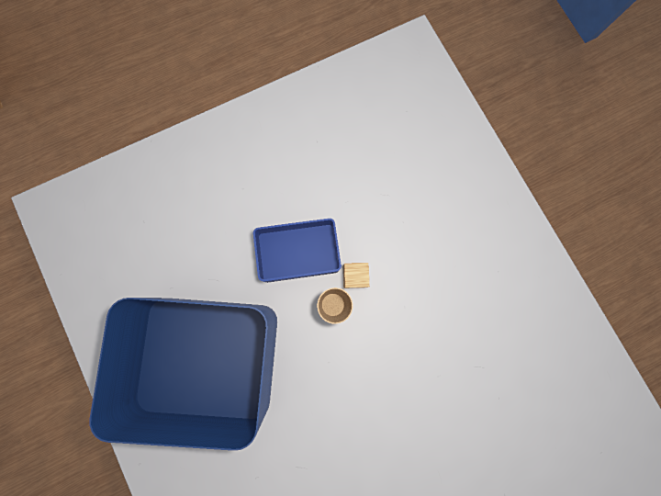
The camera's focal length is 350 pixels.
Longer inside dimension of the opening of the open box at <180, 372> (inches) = 8.4
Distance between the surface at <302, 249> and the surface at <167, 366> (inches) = 11.6
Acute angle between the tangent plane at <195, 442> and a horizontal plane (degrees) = 89
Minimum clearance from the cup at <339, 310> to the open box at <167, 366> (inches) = 2.8
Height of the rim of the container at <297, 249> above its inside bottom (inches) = 1.5
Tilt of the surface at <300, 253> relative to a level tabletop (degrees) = 0
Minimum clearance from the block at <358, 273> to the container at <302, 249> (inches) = 0.2
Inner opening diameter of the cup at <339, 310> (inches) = 2.0
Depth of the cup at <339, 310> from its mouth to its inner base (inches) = 3.1
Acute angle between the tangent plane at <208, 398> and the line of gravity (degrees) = 90
